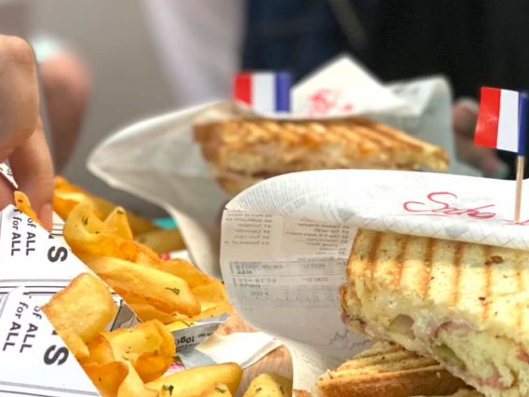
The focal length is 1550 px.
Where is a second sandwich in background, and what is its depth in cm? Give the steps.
Location: (307, 147)
Edges: (201, 149), (442, 149)
Span in pixels = 442 − 201 = 241 px
Physical span ≈ 11.7 cm
Depth = focal length × physical span ÷ span in pixels = 1550 × 11.7 ÷ 241 = 75.2 cm
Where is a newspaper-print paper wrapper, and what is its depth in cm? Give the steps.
Location: (188, 174)
Edges: (110, 184), (447, 84)
Span in pixels = √((447 − 110)² + (184 − 84)²) = 352 px
Physical span ≈ 17.9 cm
Depth = focal length × physical span ÷ span in pixels = 1550 × 17.9 ÷ 352 = 78.8 cm
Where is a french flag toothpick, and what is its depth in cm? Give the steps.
Location: (505, 129)
Edges: (495, 87), (517, 221)
Span in pixels = √((517 − 495)² + (221 − 87)²) = 136 px
Physical span ≈ 4.5 cm
Depth = focal length × physical span ÷ span in pixels = 1550 × 4.5 ÷ 136 = 51.3 cm
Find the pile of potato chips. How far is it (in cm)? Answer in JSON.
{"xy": [151, 343], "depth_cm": 52.6}
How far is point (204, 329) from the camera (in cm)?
56.8
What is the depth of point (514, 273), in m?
0.49
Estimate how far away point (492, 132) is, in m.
0.52
